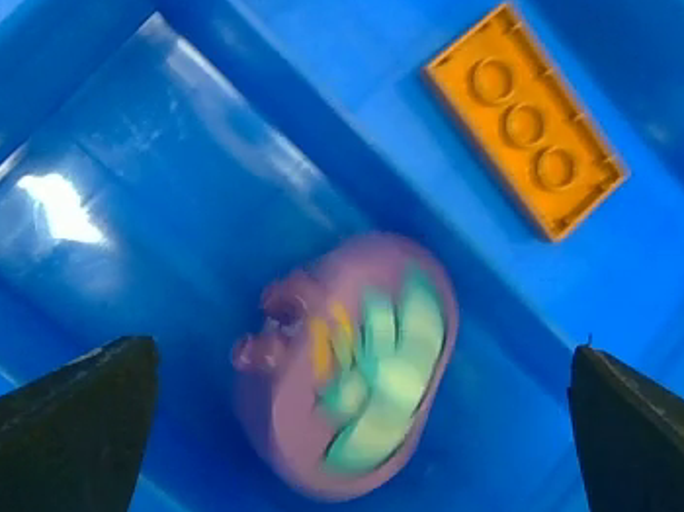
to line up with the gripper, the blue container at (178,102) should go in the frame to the right.
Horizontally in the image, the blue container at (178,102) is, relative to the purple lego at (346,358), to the left.
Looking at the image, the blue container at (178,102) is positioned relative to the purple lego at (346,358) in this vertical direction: up.
